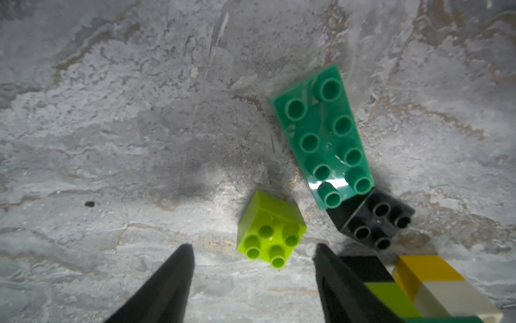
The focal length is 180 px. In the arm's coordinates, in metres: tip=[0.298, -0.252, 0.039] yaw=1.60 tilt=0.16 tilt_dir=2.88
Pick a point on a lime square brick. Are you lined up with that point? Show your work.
Lime square brick: pixel (271, 231)
Spot straight below the gripper: (253, 243)
Offset right in the picture ≈ 0.009 m
Offset up in the picture ≈ 0.008 m
Picture right, in the arm's axes = (cos(yaw), sin(yaw)) = (cos(1.60), sin(1.60)) = (-0.029, 1.000)
Picture up, in the arm's axes = (-sin(yaw), cos(yaw)) = (-1.000, -0.029)
Move = offset right · picture right + offset up · picture up = 0.009 · (-0.029, 1.000) + 0.008 · (-1.000, -0.029) = (-0.008, 0.009) m
New position = tip + move = (0.298, -0.252) + (-0.008, 0.009) = (0.290, -0.243) m
Distance to move = √((-0.008)² + 0.009²) = 0.012 m
Lined up (within 0.02 m)? 0.012 < 0.02, so yes
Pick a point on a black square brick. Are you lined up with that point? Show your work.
Black square brick: pixel (373, 224)
Spot straight below the gripper: (253, 243)
Offset right in the picture ≈ 0.069 m
Offset up in the picture ≈ 0.009 m
Picture right, in the arm's axes = (cos(yaw), sin(yaw)) = (cos(1.60), sin(1.60)) = (-0.029, 1.000)
Picture up, in the arm's axes = (-sin(yaw), cos(yaw)) = (-1.000, -0.029)
Move = offset right · picture right + offset up · picture up = 0.069 · (-0.029, 1.000) + 0.009 · (-1.000, -0.029) = (-0.011, 0.069) m
New position = tip + move = (0.298, -0.252) + (-0.011, 0.069) = (0.287, -0.183) m
Distance to move = √((-0.011)² + 0.069²) = 0.070 m
Lined up (within 0.02 m)? 0.070 ≥ 0.02, so no
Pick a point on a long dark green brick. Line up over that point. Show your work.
Long dark green brick: pixel (324, 134)
Spot straight below the gripper: (253, 243)
Offset right in the picture ≈ 0.034 m
Offset up in the picture ≈ 0.059 m
Picture right, in the arm's axes = (cos(yaw), sin(yaw)) = (cos(1.60), sin(1.60)) = (-0.029, 1.000)
Picture up, in the arm's axes = (-sin(yaw), cos(yaw)) = (-1.000, -0.029)
Move = offset right · picture right + offset up · picture up = 0.034 · (-0.029, 1.000) + 0.059 · (-1.000, -0.029) = (-0.060, 0.032) m
New position = tip + move = (0.298, -0.252) + (-0.060, 0.032) = (0.238, -0.220) m
Distance to move = √((-0.060)² + 0.032²) = 0.068 m
Lined up before moving (within 0.02 m)? 0.068 ≥ 0.02, so no
